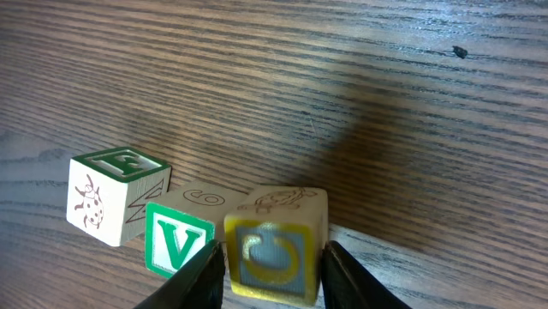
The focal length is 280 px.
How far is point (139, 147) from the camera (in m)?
0.14
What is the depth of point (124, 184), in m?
0.11
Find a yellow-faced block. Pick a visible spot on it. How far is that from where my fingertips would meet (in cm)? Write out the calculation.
Where the fingertips would meet: at (271, 255), depth ≈ 9.5 cm
Yellow-faced block: at (276, 224), depth ≈ 8.4 cm
Forward = object depth − fingertip depth = 8.4 − 9.5 = -1.1 cm
Right of the fingertips ≈ 0.2 cm
Down from the fingertips ≈ -1.3 cm
Total distance = √(forward² + right² + down²) = √((-1.1)² + 0.2² + (-1.3)²) = 1.7 cm
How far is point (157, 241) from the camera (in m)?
0.10
